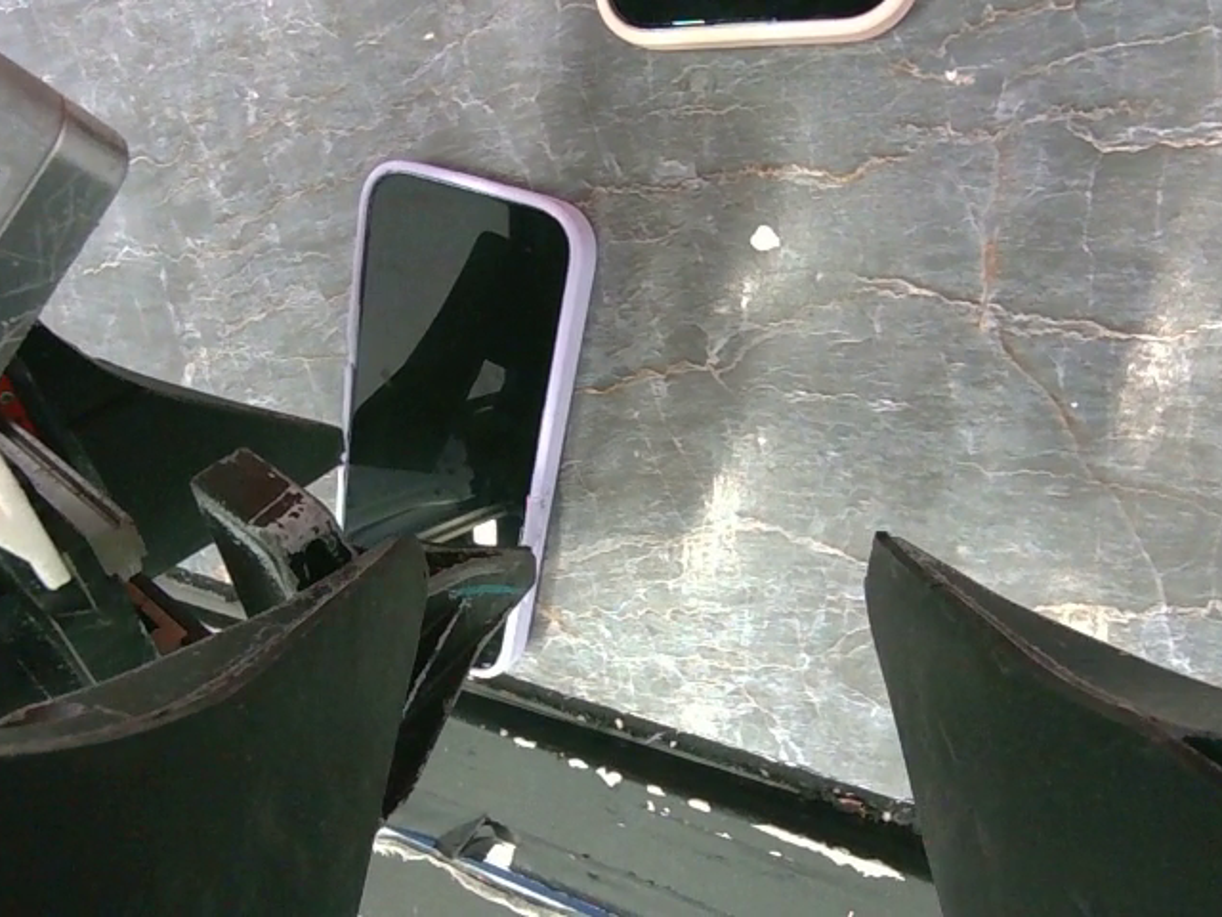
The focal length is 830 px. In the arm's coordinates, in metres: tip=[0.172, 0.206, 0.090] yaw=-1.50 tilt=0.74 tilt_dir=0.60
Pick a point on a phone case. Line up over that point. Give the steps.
Phone case: pixel (577, 228)
Spot straight below the gripper: (774, 454)
Offset right in the image: about -0.053 m
Offset up in the image: about 0.059 m
Image right, in the arm's axes = (cos(yaw), sin(yaw)) = (cos(-1.50), sin(-1.50)) = (0.071, -0.997)
Image up, in the arm's axes = (-sin(yaw), cos(yaw)) = (0.997, 0.071)
Move = offset right * image right + offset up * image up = -0.053 * (0.071, -0.997) + 0.059 * (0.997, 0.071) = (0.055, 0.057) m
Target = tip + move = (0.172, 0.206) + (0.055, 0.057) = (0.227, 0.263) m
Length of the move = sqrt(0.055^2 + 0.057^2) = 0.079 m
Lined up before the move (within 0.02 m)? 0.079 >= 0.02, so no
